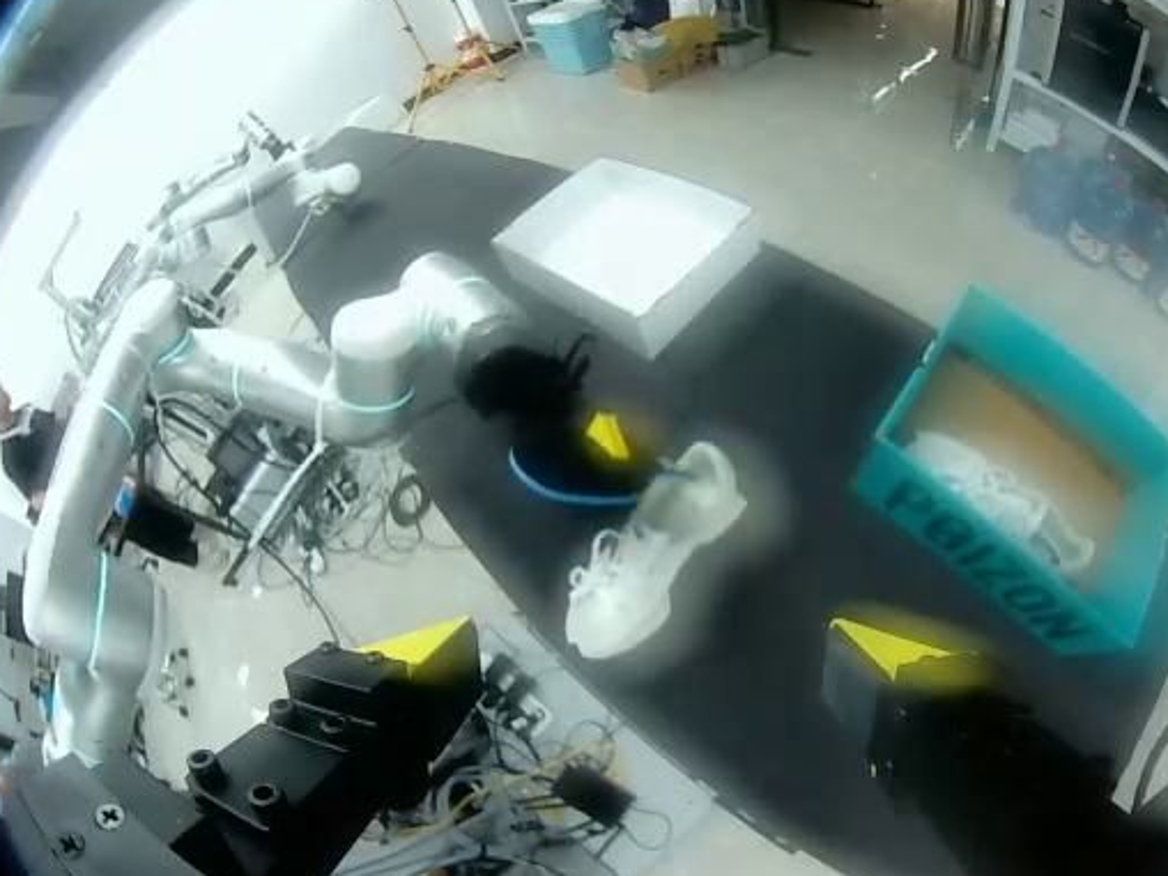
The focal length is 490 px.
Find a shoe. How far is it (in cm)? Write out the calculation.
Position in the image: (690, 504)
Endpoints: (569, 640), (734, 474)
Apparent size = √((734 - 569)² + (640 - 474)²) = 234 px
Real size ≈ 27.7 cm
Depth = focal length × real size / apparent size = 490 × 27.7 / 234 = 58.0 cm
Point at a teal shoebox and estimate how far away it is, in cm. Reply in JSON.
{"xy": [999, 387], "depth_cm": 59.1}
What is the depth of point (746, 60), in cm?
254.9
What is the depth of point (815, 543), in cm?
57.7
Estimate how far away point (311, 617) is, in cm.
152.1
